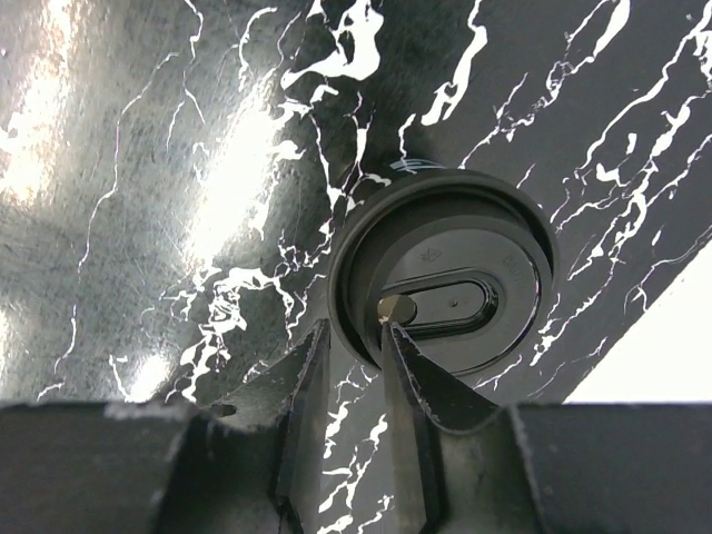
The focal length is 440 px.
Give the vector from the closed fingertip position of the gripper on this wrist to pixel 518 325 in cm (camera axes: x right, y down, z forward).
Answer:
(6.2, 0.1, 1.6)

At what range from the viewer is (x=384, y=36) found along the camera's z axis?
0.683 ft

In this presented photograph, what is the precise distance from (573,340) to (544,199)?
0.11 metres

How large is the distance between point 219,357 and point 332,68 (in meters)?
0.19

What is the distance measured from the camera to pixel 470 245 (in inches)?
5.82

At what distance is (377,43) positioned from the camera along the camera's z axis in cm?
20.9

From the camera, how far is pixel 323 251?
255 mm

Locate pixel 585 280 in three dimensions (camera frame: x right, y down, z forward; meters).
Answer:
(0.149, 0.006, 0.286)

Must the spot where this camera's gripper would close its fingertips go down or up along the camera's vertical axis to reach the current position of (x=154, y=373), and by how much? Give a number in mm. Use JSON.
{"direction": "down", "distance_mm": 46}

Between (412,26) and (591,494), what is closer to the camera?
(591,494)

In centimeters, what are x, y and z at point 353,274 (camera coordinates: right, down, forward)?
(-0.3, 0.1, 16.1)

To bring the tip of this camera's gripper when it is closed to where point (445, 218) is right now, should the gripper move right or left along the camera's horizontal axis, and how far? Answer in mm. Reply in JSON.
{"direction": "right", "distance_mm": 29}

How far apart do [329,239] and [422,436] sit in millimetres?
190

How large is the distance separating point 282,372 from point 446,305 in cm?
8.3

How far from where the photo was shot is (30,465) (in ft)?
0.10

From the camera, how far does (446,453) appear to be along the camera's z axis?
0.165 ft

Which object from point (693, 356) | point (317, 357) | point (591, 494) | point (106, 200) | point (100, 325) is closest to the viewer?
point (591, 494)

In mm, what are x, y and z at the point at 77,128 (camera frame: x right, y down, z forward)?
(-138, -70, 211)

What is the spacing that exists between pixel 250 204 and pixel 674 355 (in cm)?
32.5

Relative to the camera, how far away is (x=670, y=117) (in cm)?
24.3

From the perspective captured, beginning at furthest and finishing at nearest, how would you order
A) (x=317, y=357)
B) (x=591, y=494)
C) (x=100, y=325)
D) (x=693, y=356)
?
(x=693, y=356), (x=100, y=325), (x=317, y=357), (x=591, y=494)

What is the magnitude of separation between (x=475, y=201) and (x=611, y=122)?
0.15 metres

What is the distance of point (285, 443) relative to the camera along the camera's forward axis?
0.07 metres

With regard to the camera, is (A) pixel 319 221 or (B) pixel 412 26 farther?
(A) pixel 319 221

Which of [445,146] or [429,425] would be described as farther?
[445,146]

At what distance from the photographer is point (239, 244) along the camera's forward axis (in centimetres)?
24.7

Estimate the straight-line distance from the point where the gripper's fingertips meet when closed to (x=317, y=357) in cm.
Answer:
3.5
